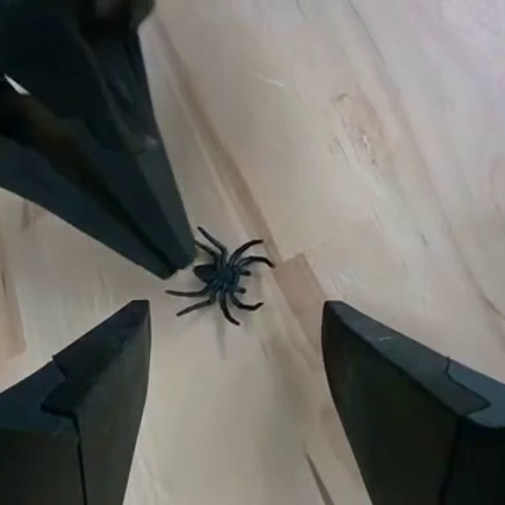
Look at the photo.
Q: how far are the fingertips from the small black spider near (220, 274)?
a: 2.2 cm b: 5.4 cm c: 3.5 cm d: 1.4 cm
-> c: 3.5 cm
